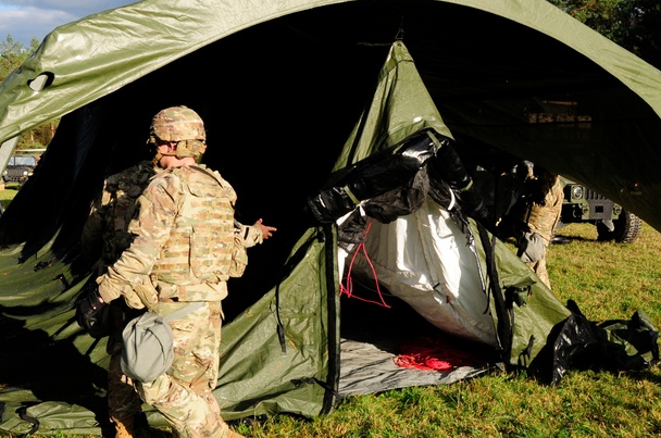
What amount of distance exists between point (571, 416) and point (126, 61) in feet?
10.8

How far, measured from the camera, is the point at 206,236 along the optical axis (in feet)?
12.0

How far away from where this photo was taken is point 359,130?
15.5ft

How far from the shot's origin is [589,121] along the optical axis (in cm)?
652

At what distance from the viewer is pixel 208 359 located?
3757mm

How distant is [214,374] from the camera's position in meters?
3.85

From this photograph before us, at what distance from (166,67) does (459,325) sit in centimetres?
415

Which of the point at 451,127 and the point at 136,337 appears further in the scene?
the point at 451,127

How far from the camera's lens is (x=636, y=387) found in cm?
507

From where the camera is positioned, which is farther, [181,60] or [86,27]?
[181,60]

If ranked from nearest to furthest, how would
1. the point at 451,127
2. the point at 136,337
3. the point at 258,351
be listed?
the point at 136,337 → the point at 258,351 → the point at 451,127

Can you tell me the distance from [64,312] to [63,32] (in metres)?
3.35

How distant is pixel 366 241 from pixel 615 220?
7722 mm

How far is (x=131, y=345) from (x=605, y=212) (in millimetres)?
9932

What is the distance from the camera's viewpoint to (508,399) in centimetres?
481

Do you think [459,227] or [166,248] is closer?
[166,248]

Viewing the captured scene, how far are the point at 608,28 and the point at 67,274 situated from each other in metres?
27.9

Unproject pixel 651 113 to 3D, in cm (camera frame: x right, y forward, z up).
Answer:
(239, 571, 78)

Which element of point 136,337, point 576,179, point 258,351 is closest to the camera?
point 136,337

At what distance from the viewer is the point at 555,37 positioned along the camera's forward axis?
500 cm

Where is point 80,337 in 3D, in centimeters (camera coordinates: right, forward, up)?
(-192, 570, -91)

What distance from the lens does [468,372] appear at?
17.1 ft

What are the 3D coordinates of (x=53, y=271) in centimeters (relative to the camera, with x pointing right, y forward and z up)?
(-281, 756, -53)
